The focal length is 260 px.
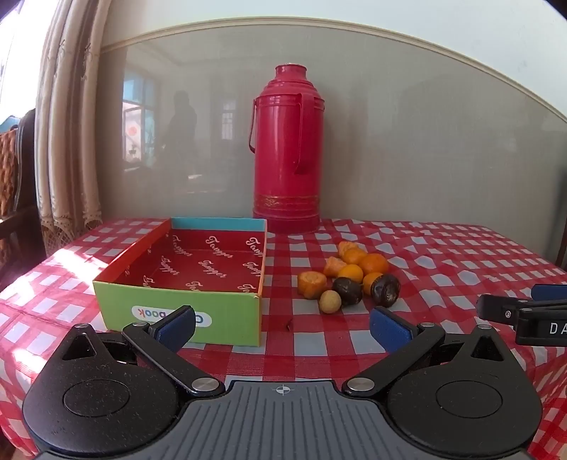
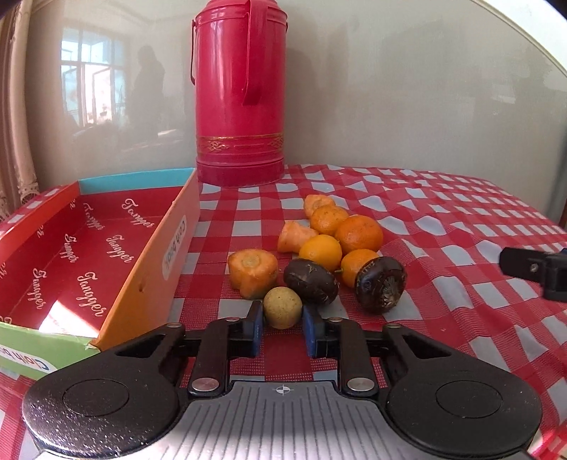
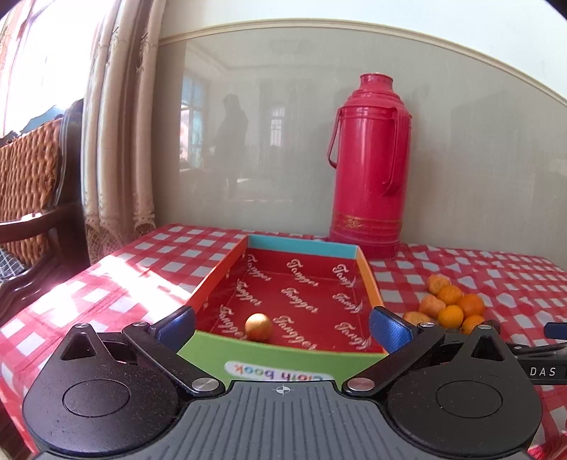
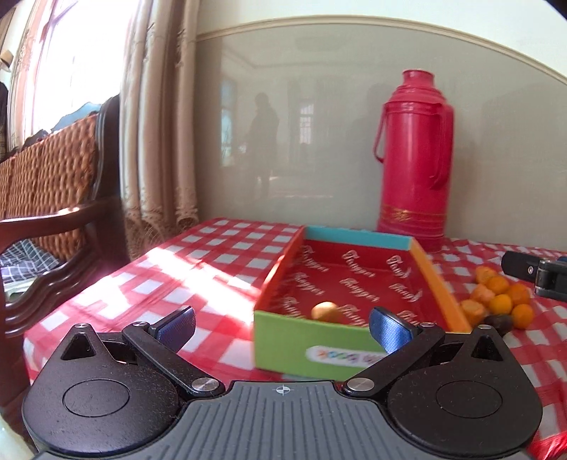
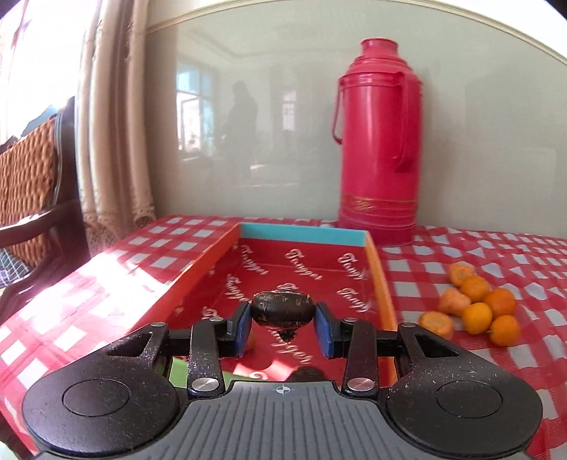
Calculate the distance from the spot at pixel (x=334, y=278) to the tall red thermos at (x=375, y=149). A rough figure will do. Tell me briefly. It comes to 21 cm.
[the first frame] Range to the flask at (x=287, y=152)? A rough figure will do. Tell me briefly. Looks like 48 cm.
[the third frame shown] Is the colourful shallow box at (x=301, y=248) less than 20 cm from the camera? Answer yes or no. No.
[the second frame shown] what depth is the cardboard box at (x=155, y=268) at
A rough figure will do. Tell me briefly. Estimated at 15 cm.
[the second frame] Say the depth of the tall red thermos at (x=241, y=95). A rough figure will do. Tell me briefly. It's 31 cm away.
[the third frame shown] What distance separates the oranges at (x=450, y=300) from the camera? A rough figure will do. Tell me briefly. It's 29 cm away.
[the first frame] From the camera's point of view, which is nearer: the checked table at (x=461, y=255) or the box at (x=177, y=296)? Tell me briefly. Going with the box.
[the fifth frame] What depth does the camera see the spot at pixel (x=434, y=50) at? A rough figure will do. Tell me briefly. It's roughly 39 cm from the lens.
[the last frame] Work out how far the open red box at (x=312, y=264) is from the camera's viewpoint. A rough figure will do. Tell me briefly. Approximately 34 cm.
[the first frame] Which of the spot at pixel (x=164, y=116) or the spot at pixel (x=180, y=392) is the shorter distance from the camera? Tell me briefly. The spot at pixel (x=180, y=392) is nearer the lens.
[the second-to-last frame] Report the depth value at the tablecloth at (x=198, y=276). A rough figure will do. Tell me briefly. 35 cm or so.
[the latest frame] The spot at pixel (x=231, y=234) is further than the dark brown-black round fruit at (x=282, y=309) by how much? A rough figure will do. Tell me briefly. By about 18 cm.
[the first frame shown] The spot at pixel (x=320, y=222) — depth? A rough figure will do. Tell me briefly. The camera is 62 cm from the spot at pixel (x=320, y=222).
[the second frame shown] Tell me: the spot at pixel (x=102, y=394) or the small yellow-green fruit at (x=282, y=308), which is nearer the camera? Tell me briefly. The spot at pixel (x=102, y=394) sits closer.
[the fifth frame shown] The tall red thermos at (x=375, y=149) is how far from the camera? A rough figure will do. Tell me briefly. The depth is 37 cm.
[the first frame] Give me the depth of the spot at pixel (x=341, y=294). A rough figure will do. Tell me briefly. Approximately 29 cm.
